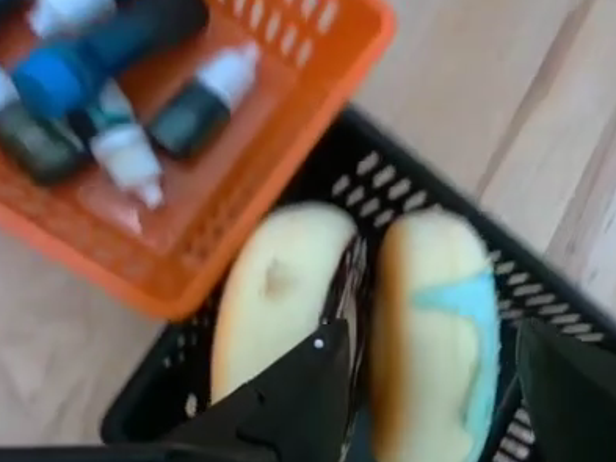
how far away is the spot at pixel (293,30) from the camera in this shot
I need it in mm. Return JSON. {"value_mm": 185}
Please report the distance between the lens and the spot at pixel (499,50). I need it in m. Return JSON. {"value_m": 0.229}
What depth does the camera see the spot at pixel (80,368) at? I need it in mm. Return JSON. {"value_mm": 183}
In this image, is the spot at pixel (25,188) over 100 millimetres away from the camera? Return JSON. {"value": true}
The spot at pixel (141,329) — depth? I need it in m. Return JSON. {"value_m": 0.187}
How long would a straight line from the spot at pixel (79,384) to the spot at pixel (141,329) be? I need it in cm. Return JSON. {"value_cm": 2.6}
